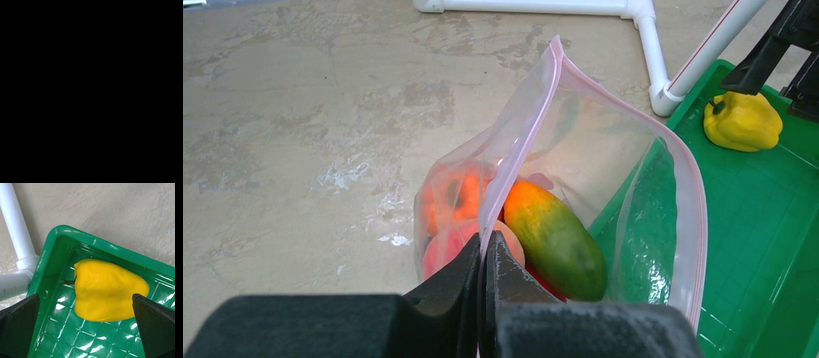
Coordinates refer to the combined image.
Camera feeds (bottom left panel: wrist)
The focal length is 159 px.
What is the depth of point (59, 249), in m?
0.190
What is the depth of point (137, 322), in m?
0.135
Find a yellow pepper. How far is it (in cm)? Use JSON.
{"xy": [107, 289], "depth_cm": 16.2}
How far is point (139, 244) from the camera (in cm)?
22.2
